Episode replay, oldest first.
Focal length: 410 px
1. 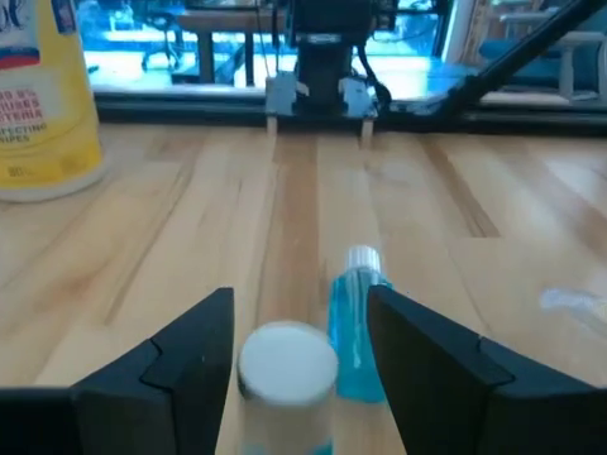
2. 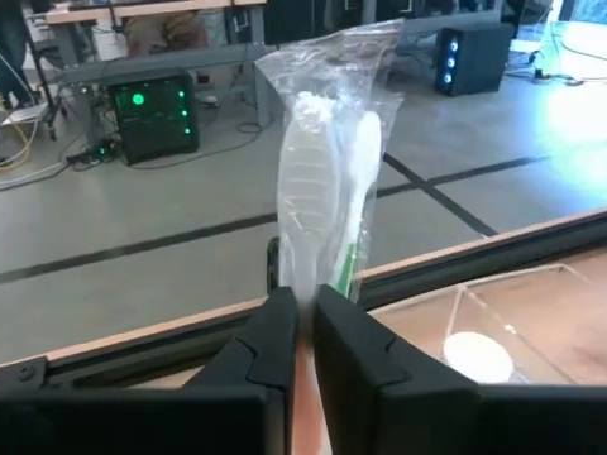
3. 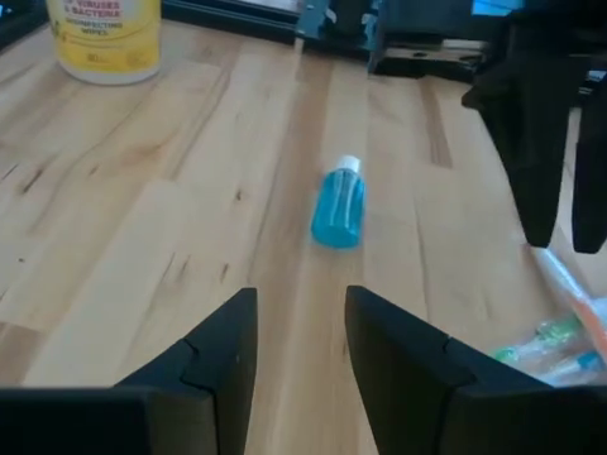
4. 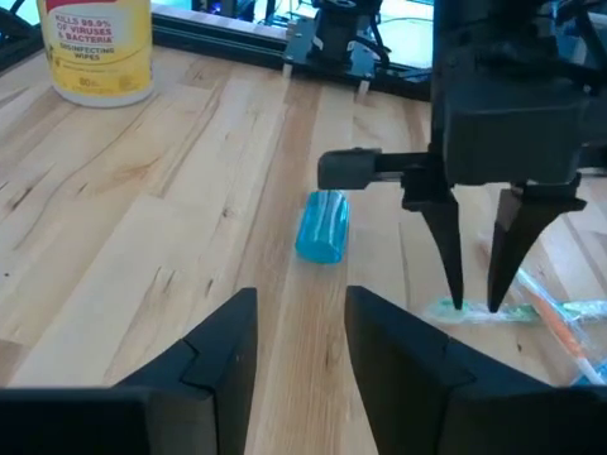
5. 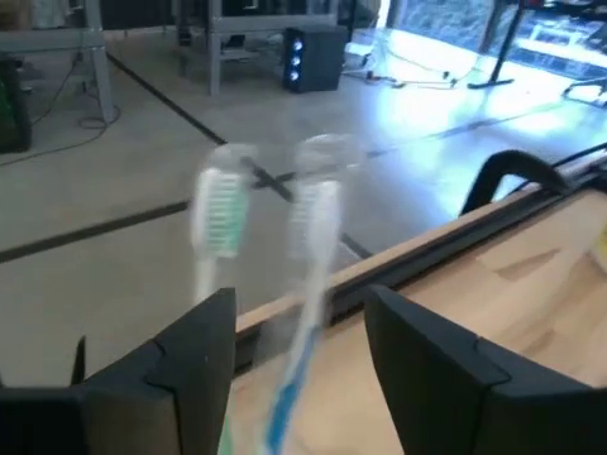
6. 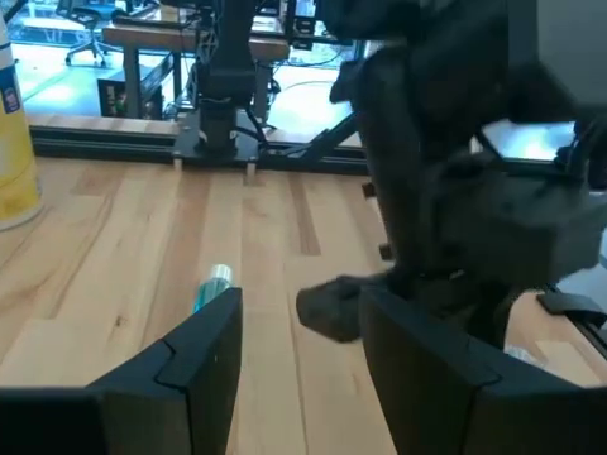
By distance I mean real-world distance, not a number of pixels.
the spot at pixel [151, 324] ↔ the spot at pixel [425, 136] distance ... 25.9 centimetres
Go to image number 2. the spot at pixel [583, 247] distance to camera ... 35.0 centimetres
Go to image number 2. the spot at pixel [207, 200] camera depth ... 219.0 centimetres
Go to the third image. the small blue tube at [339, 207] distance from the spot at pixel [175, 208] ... 12.3 centimetres
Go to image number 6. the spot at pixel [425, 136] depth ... 20.4 centimetres
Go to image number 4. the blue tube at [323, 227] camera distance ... 31.2 centimetres
